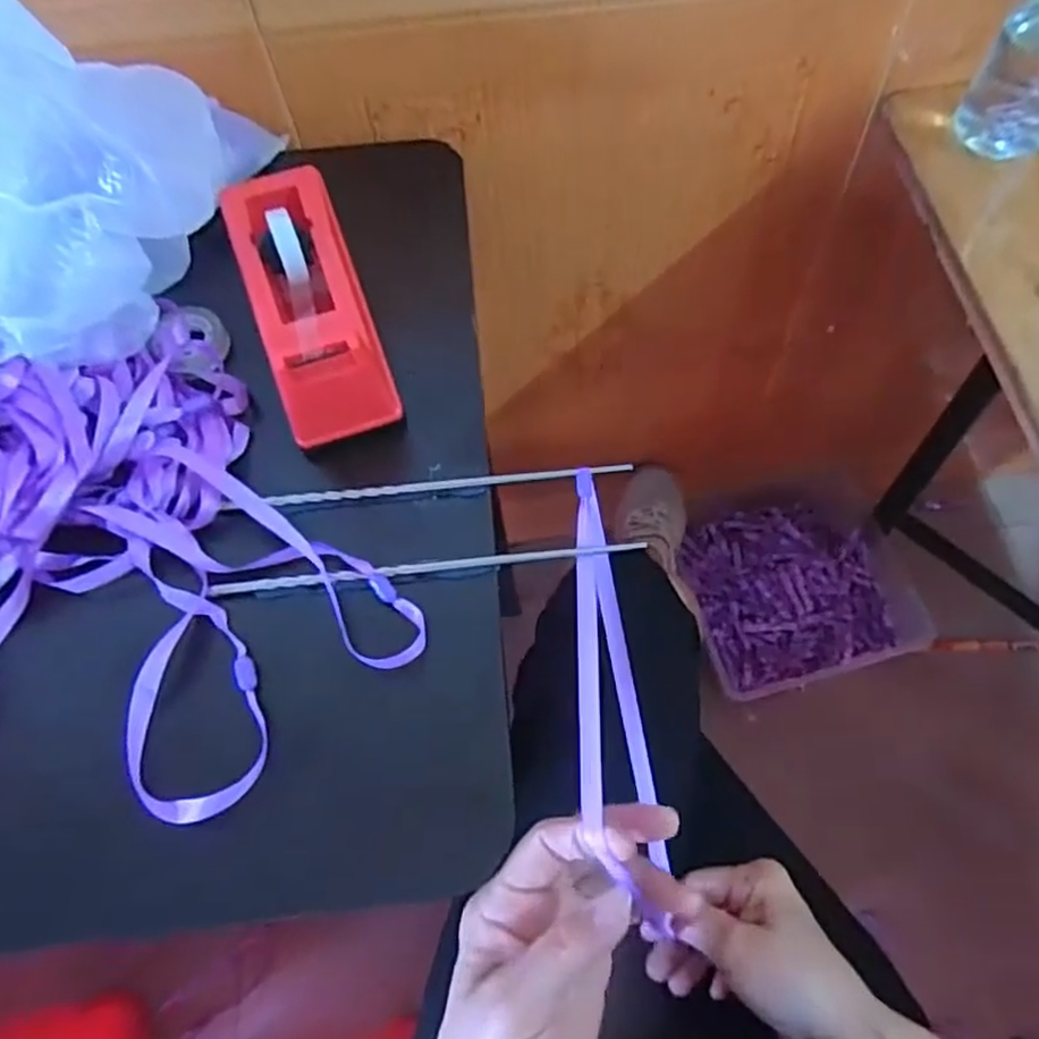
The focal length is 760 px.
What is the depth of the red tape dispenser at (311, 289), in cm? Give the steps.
Opposite edges: (266, 174), (352, 437)
Actual span ≈ 15.6 cm
Span in pixels = √((352 - 266)² + (437 - 174)²) = 277 px
Depth = focal length · actual span / span in pixels = 760 · 15.6 / 277 = 42.8 cm
